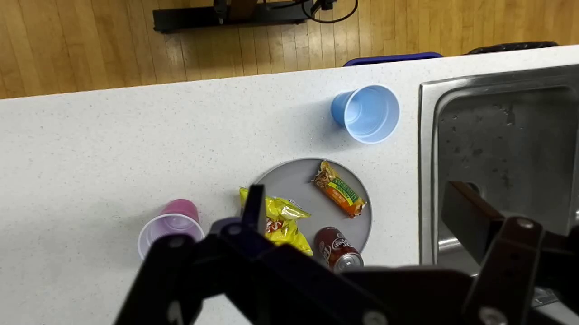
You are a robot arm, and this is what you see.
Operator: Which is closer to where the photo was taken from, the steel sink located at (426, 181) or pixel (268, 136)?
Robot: pixel (268, 136)
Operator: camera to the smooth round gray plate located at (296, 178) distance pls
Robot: 61.7 cm
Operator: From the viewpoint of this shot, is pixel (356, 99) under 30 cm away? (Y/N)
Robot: N
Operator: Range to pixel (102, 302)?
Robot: 58.8 cm
